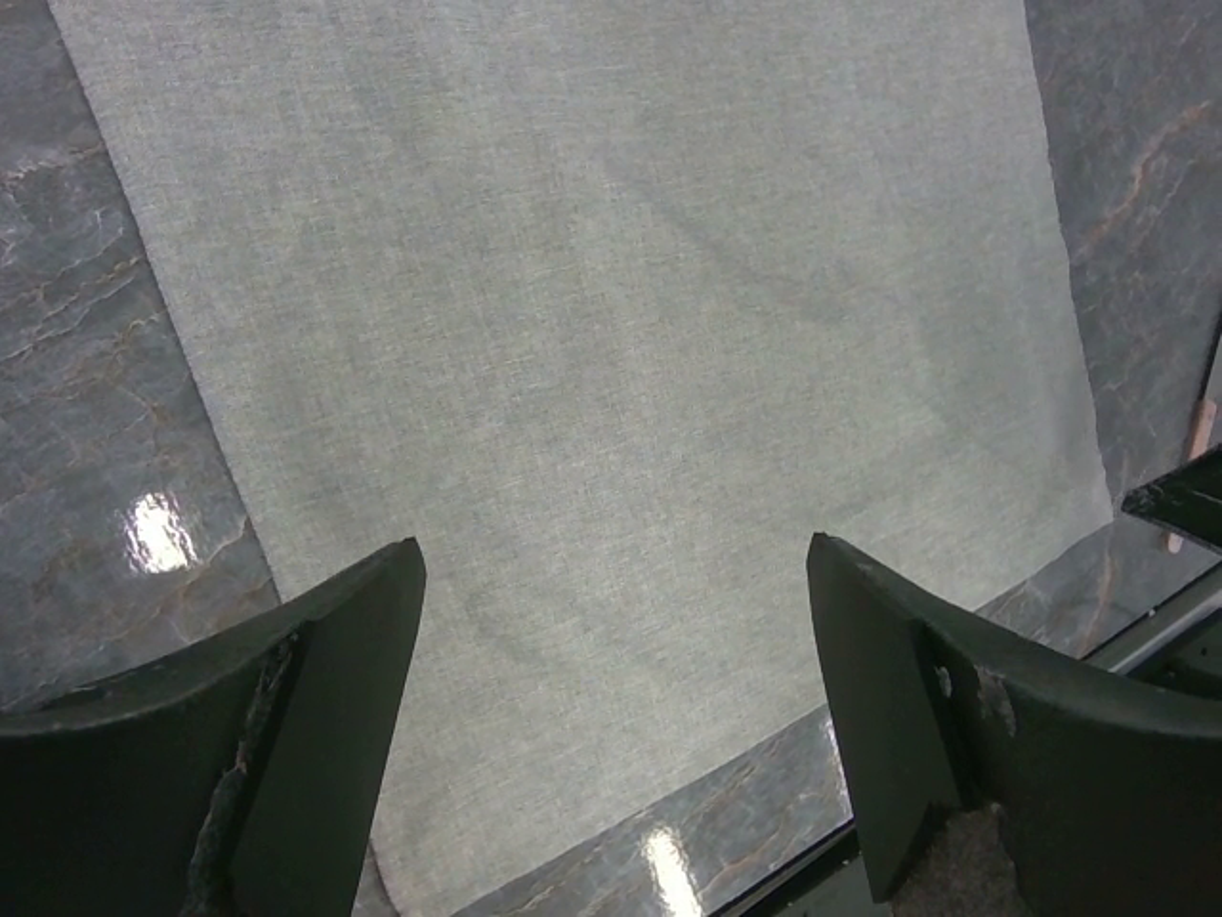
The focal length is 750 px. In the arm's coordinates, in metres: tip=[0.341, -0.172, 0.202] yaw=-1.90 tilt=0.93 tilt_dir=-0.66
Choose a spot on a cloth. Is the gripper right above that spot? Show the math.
Cloth: pixel (604, 300)
Spot straight below the gripper: (444, 500)
Offset right in the picture ≈ 0.075 m
Offset up in the picture ≈ 0.091 m
Picture right, in the arm's axes = (cos(yaw), sin(yaw)) = (cos(-1.90), sin(-1.90)) = (-0.323, -0.946)
Picture up, in the arm's axes = (-sin(yaw), cos(yaw)) = (0.946, -0.323)
Move = offset right × picture right + offset up × picture up = 0.075 × (-0.323, -0.946) + 0.091 × (0.946, -0.323) = (0.062, -0.100) m
Goal = tip + move = (0.341, -0.172) + (0.062, -0.100) = (0.403, -0.272) m
Length of the move = √(0.062² + (-0.100)²) = 0.118 m
Lined up (within 0.02 m)? 0.118 ≥ 0.02, so no
